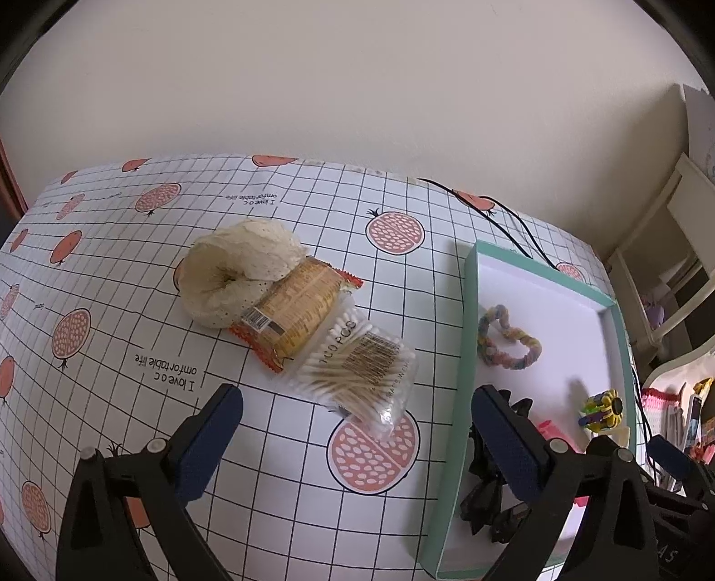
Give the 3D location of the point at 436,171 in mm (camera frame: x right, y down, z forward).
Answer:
(122, -185, 391)

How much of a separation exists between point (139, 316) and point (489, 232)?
40.2cm

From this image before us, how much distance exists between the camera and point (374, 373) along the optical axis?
0.167 m

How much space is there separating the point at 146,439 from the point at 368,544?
0.178 m

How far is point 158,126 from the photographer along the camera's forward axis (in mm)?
342

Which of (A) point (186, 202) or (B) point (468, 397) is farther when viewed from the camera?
(A) point (186, 202)

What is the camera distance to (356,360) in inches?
6.80

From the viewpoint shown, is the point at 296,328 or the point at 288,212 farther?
the point at 288,212

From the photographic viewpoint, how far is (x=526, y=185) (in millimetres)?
367

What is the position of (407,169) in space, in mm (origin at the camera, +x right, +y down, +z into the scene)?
(77, -188, 397)

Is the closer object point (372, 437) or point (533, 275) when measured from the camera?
point (372, 437)

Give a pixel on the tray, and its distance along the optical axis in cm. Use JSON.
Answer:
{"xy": [456, 432], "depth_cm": 17.1}

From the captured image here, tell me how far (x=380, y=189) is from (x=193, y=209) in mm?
235

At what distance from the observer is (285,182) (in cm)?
32.9

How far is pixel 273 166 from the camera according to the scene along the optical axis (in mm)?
346

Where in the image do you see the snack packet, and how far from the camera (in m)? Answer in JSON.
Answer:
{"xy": [297, 309], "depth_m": 0.198}

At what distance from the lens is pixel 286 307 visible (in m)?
0.197

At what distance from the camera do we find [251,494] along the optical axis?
5.45 inches

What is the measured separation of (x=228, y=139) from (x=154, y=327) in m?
0.333

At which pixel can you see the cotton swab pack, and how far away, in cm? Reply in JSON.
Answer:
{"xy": [356, 366], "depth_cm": 17.0}
